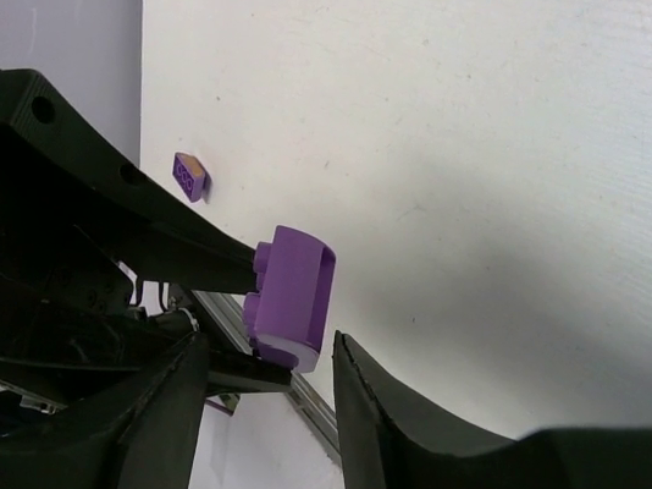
distance left right from fingers to the purple lego @ [286, 313]?
Answer: Right 0.005 metres.
Find the depth of the purple lego @ [286, 313].
[1] 0.233 metres [2] 0.133 metres [3] 0.075 metres [4] 0.043 metres
Answer: [2]
